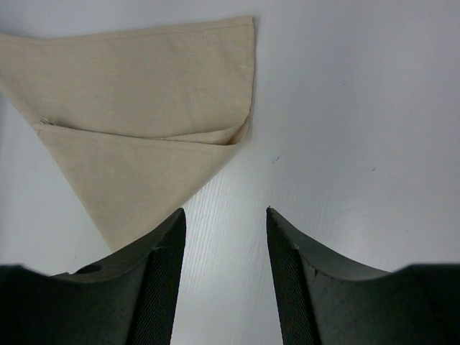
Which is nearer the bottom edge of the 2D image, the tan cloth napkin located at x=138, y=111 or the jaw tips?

the jaw tips

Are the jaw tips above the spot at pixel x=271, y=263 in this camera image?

yes

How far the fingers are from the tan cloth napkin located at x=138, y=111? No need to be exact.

roughly 0.30 m

